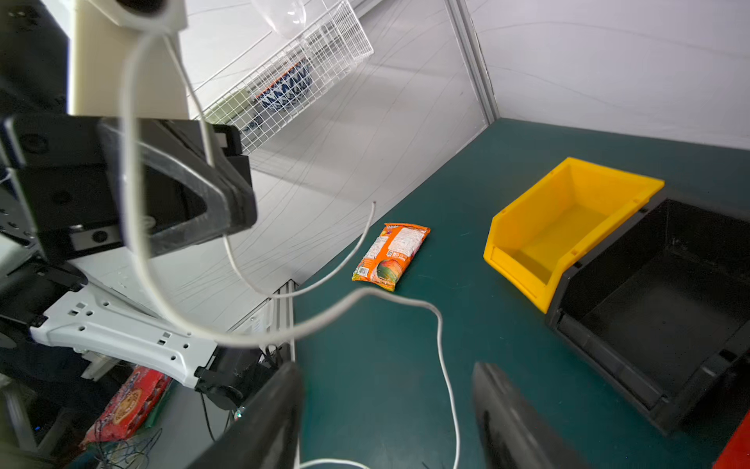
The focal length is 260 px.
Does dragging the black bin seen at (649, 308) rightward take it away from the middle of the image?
yes

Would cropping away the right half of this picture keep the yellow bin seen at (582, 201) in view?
no

